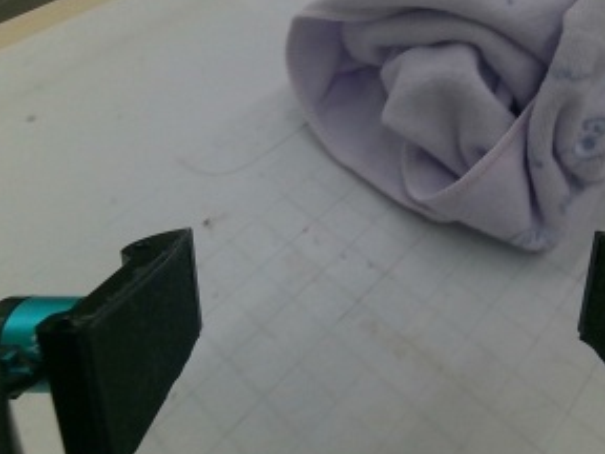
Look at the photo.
The depth at point <251, 385> is 19.3 cm.
The vector from the cloth seen at <488, 112> to point <198, 373> has a length of 16.9 cm.
The estimated depth of point <454, 164> from the camera is 21.9 cm.
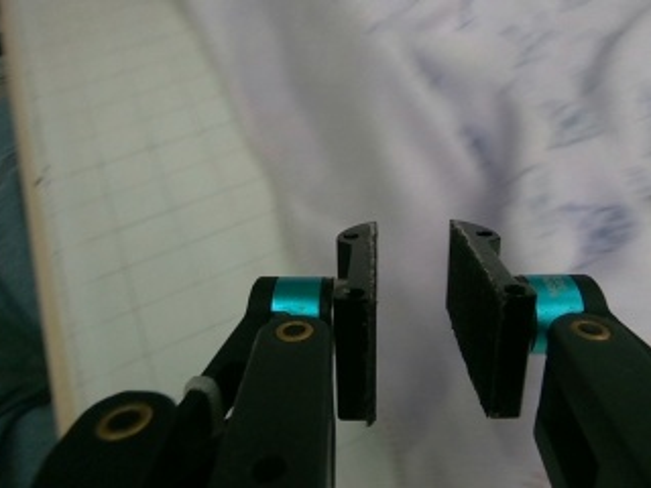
The depth at the cloth seen at <599, 131> is 20.2 cm.
The vector from point <434, 271> to the cloth seen at <599, 131> has a length of 11.5 cm.
The estimated depth of point <572, 145> from the camera is 19.9 cm.
